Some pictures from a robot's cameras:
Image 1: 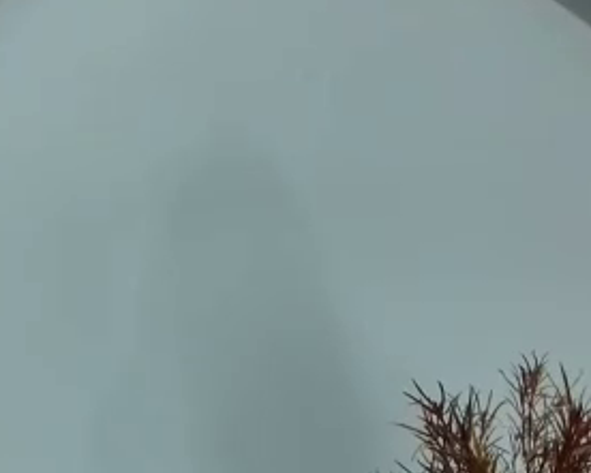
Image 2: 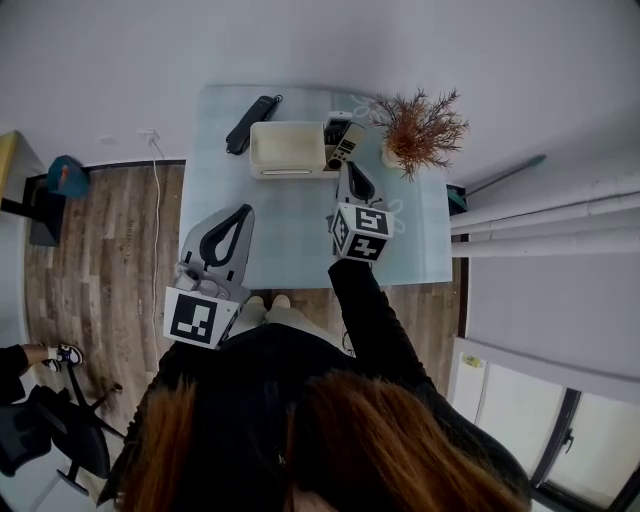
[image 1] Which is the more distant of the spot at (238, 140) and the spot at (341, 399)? spot at (238, 140)
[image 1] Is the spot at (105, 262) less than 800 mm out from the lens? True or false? true
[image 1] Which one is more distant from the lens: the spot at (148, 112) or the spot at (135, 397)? spot at (148, 112)
